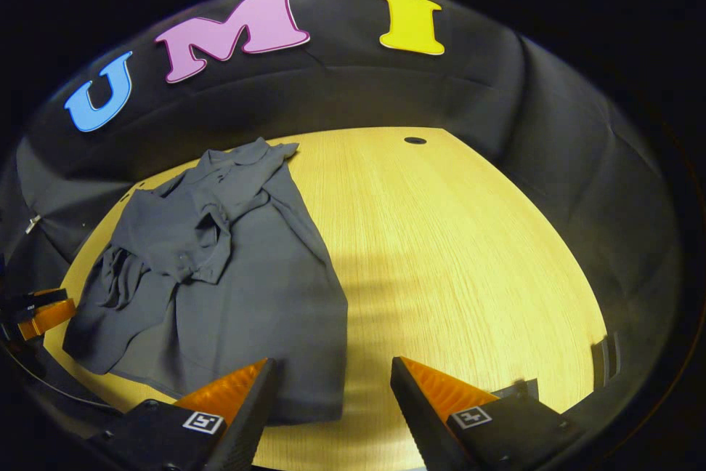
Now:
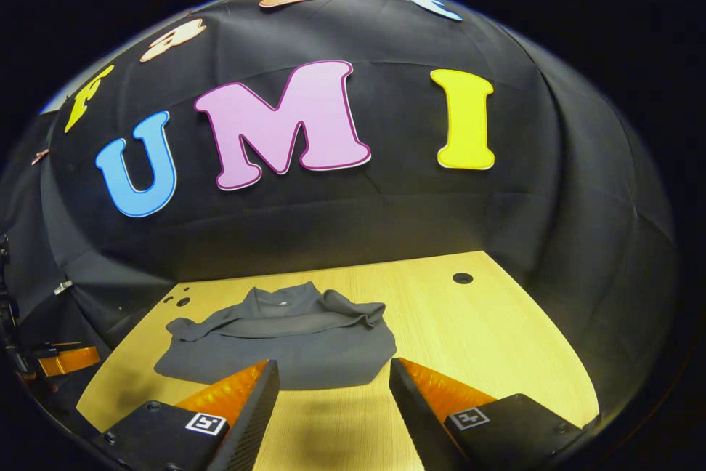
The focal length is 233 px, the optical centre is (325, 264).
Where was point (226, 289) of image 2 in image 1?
[178, 175]
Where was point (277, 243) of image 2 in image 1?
[223, 119]
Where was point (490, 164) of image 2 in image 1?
[440, 52]
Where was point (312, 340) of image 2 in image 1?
[244, 185]
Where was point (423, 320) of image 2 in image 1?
[361, 167]
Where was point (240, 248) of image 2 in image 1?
[190, 130]
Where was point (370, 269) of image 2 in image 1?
[317, 139]
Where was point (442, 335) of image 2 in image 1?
[380, 178]
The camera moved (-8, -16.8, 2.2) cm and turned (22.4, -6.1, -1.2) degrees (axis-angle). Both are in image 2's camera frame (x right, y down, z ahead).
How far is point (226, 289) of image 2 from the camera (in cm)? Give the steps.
In image 1: (178, 175)
Lens distortion: too large to triangulate
Depth ≈ 70.6 cm
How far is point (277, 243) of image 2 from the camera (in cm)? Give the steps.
In image 1: (223, 119)
Lens distortion: too large to triangulate
Depth ≈ 61.1 cm
